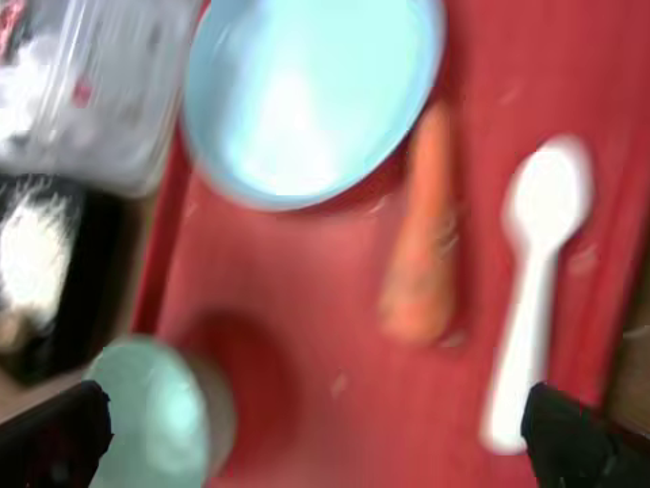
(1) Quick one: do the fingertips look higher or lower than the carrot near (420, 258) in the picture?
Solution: lower
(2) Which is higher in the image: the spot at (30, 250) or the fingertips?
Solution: the spot at (30, 250)
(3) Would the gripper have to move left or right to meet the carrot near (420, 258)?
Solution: right
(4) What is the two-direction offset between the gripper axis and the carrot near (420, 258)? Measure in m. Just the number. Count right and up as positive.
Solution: 0.056, -0.035
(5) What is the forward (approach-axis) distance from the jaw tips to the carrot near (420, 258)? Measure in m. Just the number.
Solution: 0.143
